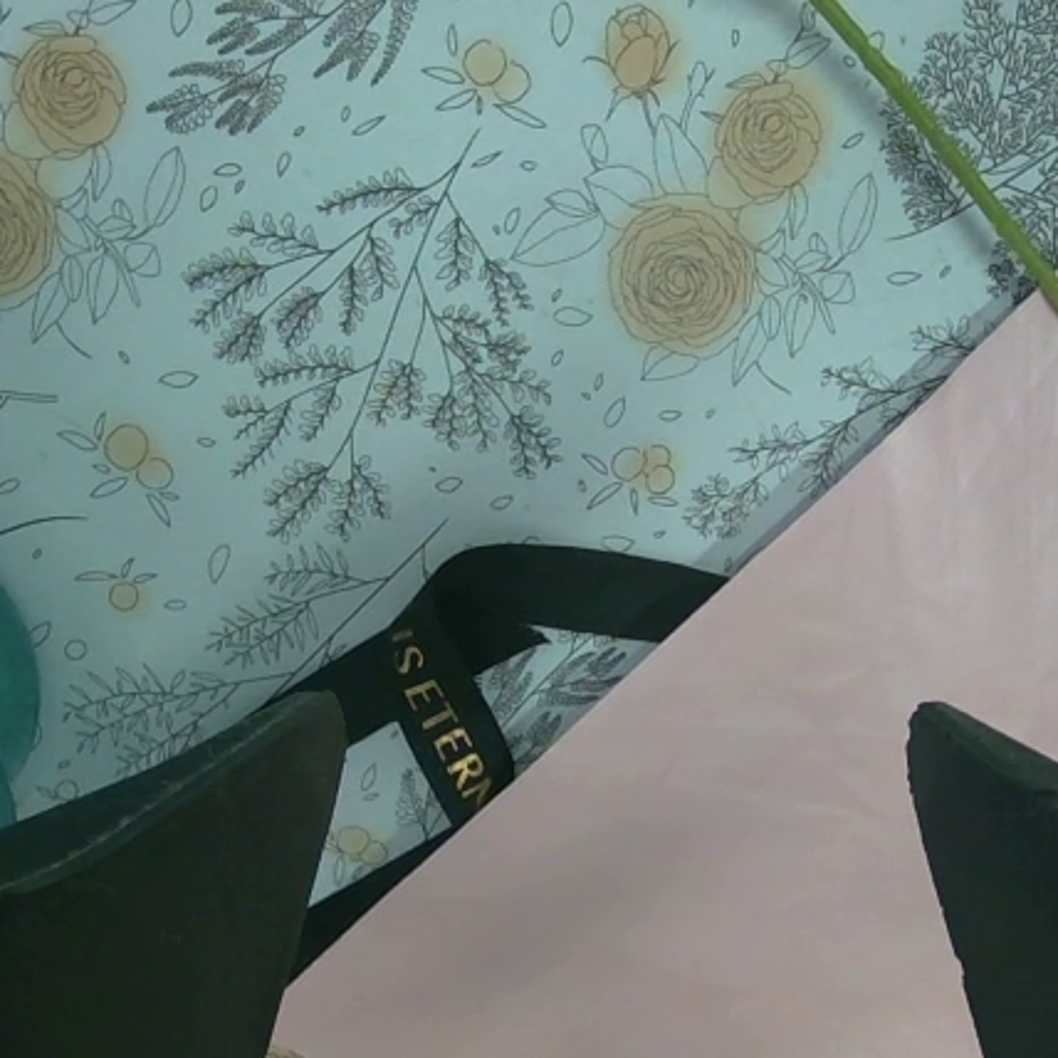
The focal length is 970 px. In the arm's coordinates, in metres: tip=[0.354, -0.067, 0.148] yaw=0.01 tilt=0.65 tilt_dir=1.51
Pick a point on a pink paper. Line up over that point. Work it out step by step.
Pink paper: at (676, 970)
Where the gripper would land: (605, 561)
Offset right in the image: about 0.022 m
Offset up in the image: about -0.132 m
Image right, in the arm's axes = (cos(yaw), sin(yaw)) = (cos(0.01), sin(0.01)) = (1.000, 0.010)
Image up, in the arm's axes = (-sin(yaw), cos(yaw)) = (-0.010, 1.000)
Move = offset right * image right + offset up * image up = 0.022 * (1.000, 0.010) + (-0.132) * (-0.010, 1.000) = (0.023, -0.132) m
Target = tip + move = (0.354, -0.067) + (0.023, -0.132) = (0.377, -0.199) m
Distance to move = sqrt(0.023^2 + (-0.132)^2) = 0.134 m
Lined up to begin with (within 0.02 m)? 0.134 >= 0.02, so no
